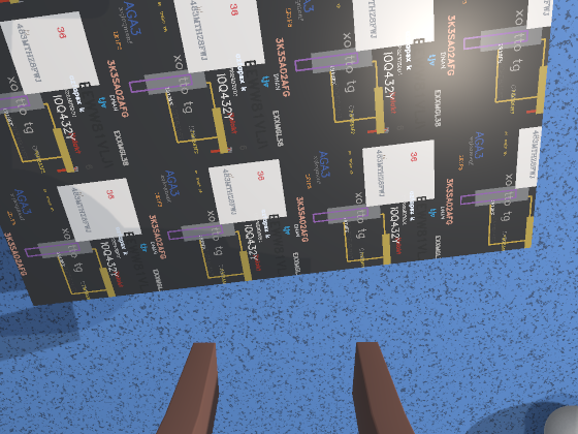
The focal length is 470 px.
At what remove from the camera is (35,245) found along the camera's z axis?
0.575 feet

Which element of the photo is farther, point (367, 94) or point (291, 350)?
point (291, 350)

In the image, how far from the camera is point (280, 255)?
0.584 feet

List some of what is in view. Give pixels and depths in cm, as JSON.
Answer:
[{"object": "book", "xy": [253, 118], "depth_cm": 15.7}]

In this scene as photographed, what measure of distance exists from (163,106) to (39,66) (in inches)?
1.57

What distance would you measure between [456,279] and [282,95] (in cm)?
11.9

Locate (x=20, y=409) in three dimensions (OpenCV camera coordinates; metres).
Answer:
(-0.137, 0.098, 0.240)

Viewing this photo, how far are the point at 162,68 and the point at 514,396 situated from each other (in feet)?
0.752

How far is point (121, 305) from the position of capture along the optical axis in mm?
215

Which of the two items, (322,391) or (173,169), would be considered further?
(322,391)

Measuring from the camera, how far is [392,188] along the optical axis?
16.7 cm

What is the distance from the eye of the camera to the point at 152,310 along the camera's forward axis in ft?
0.711

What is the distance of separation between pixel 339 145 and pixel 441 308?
0.104m

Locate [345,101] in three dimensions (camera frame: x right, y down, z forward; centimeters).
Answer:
(1.9, -3.8, 15.5)

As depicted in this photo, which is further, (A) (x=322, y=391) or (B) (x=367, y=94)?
(A) (x=322, y=391)

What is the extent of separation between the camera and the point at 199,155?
0.531ft

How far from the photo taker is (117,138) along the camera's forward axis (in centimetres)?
15.9

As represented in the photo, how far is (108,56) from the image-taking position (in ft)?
0.487
